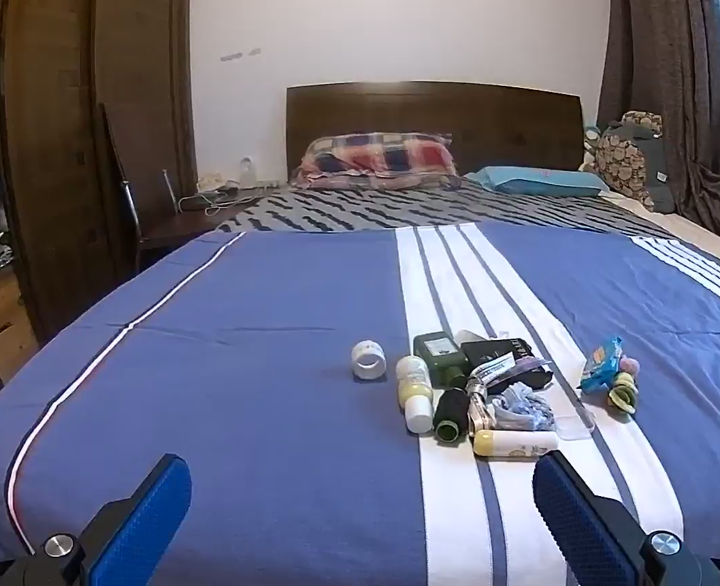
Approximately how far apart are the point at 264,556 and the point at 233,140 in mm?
2160

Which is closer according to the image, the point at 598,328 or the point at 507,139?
the point at 598,328

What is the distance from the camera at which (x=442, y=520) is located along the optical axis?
247 millimetres

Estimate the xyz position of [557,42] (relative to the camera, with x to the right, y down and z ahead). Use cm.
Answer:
(99.2, -131.7, 170.4)

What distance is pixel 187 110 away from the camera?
198.6 centimetres

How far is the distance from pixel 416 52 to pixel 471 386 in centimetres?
195.0

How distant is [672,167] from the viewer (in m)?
1.32

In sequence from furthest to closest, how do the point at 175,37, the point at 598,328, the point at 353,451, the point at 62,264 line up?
the point at 175,37
the point at 62,264
the point at 598,328
the point at 353,451

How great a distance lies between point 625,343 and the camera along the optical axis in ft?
1.45

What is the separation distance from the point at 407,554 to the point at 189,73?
2386 mm

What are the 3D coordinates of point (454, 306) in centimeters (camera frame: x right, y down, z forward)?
(13.1, 1.8, 57.5)

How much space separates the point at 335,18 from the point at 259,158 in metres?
0.84

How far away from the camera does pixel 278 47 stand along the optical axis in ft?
6.12

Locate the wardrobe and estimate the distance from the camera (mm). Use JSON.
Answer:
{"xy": [52, 124], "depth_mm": 1074}

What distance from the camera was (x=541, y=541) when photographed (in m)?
0.22

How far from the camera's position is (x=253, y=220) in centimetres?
120.4

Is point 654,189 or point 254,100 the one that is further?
point 254,100

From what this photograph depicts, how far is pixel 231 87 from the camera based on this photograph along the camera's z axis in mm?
1957
